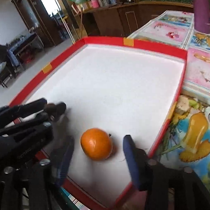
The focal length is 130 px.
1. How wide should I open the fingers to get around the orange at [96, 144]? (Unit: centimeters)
3.1cm.
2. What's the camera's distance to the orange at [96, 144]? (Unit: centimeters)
11.5cm.
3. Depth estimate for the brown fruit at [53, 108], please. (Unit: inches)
6.4in.
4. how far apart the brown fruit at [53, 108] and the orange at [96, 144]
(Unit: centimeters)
8.2cm.
